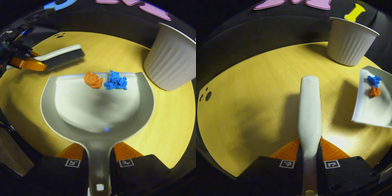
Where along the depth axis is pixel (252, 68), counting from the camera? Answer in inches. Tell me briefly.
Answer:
Looks like 11.8 in.
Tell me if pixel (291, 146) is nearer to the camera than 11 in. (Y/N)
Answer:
Y
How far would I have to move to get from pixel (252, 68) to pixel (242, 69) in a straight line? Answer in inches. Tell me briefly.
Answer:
approx 2.1 in
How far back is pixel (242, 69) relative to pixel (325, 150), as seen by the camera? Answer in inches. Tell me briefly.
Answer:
About 8.3 in further away.
